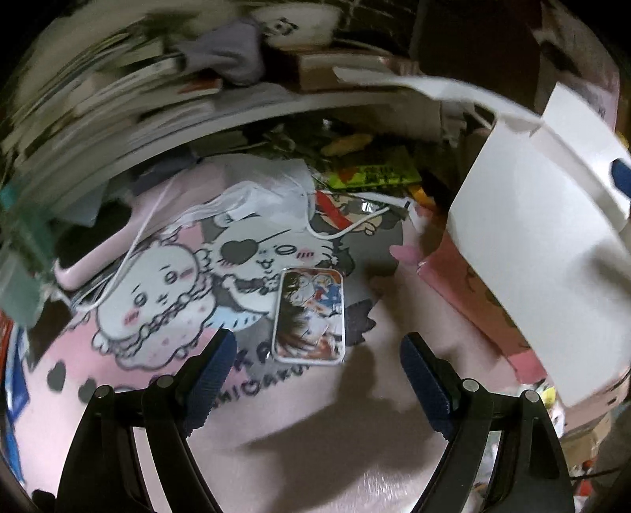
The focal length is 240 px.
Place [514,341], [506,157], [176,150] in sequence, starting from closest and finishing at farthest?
[506,157] < [514,341] < [176,150]

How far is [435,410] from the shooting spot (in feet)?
0.23

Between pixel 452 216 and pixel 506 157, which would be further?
pixel 452 216

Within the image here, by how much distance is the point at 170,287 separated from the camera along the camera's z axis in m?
0.15

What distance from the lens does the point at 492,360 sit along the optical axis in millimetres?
141

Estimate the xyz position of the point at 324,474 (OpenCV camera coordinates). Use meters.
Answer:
(0.005, 0.108, 0.094)

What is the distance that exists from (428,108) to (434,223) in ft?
0.61

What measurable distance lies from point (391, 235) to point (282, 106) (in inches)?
6.17

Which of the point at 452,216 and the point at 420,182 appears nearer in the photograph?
the point at 452,216

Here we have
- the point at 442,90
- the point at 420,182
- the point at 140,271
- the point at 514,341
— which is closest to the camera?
the point at 442,90

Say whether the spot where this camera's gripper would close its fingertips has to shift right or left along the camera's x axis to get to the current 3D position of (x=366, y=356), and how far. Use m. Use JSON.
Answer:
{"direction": "right", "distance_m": 0.032}

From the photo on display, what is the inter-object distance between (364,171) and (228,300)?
19.5 cm

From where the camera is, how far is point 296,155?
264 millimetres

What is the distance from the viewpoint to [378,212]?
0.23 m

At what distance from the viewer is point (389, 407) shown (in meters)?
0.12

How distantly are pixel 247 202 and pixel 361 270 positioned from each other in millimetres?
122

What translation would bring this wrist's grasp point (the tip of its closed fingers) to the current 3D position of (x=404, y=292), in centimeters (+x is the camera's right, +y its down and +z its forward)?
(6.7, -1.7, 4.4)

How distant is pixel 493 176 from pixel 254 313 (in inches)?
6.22

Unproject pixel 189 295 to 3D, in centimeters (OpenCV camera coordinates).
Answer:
(-8.8, 1.8, 15.3)

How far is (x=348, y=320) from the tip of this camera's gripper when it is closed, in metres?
0.03

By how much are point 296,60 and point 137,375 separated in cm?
29.6

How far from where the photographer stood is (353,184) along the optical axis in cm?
24.2

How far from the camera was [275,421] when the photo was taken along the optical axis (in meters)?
0.11

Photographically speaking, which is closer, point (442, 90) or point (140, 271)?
point (442, 90)

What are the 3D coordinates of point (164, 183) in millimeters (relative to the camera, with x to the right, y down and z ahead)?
(-137, -78, 180)

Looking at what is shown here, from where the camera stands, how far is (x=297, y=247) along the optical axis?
192 millimetres

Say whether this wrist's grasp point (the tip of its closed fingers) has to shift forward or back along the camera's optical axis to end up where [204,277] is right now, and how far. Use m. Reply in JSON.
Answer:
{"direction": "forward", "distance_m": 0.033}
